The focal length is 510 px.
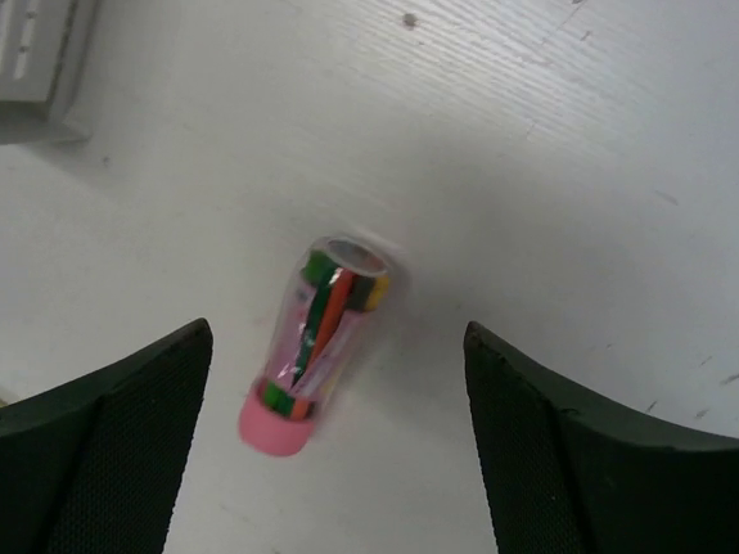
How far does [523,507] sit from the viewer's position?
0.096 m

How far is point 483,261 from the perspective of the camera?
0.259 metres

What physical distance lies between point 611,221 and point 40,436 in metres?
0.240

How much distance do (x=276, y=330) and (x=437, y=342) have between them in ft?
0.286

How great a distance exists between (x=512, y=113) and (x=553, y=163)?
3.0cm

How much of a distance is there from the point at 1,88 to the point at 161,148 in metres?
0.076

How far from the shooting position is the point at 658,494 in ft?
0.179

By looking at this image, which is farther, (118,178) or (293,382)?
(118,178)

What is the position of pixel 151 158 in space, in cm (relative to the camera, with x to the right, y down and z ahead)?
(-12.5, -6.7, 28.2)

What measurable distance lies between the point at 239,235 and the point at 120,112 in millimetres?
96

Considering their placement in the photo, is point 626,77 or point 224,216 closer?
point 626,77

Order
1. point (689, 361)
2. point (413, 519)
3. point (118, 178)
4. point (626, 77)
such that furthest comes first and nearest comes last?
point (413, 519) > point (118, 178) > point (689, 361) > point (626, 77)

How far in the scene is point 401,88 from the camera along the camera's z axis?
0.243 metres

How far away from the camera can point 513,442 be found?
0.334 ft

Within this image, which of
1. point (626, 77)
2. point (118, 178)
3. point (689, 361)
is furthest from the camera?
point (118, 178)

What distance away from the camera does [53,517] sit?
0.071 m

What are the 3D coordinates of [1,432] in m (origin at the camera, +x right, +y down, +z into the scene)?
(-0.050, 0.021, 0.066)

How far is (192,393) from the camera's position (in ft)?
0.430

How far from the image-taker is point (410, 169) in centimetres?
25.3

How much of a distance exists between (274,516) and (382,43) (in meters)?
0.302

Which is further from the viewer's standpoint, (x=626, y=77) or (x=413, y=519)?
(x=413, y=519)

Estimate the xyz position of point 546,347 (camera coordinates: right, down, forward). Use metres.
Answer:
(0.093, 0.037, 0.265)

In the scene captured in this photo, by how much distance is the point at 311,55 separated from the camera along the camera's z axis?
0.247 metres
